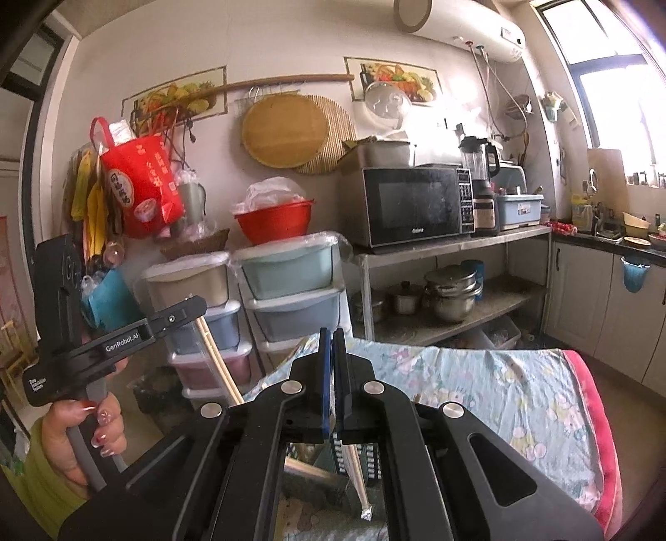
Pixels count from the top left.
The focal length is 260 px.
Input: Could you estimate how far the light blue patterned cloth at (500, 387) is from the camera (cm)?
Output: 40.5 centimeters
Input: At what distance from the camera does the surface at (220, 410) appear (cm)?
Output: 6.4 centimeters
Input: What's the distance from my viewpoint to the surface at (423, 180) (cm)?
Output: 80.3 centimeters
